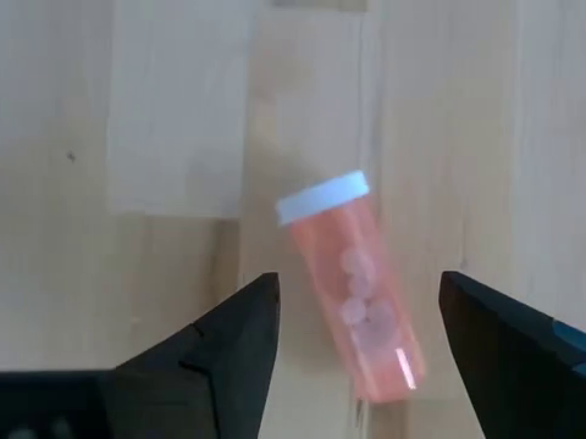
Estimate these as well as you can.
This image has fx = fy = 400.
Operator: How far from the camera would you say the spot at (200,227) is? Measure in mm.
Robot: 127 mm.
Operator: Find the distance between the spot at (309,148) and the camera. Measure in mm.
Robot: Its depth is about 125 mm.
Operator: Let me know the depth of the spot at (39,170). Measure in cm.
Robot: I'd say 13.0 cm.
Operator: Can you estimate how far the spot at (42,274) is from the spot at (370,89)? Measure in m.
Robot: Around 0.119 m.
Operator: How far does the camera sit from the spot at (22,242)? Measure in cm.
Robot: The camera is 13.0 cm from the spot at (22,242).
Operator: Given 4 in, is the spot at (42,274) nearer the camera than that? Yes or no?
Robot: No
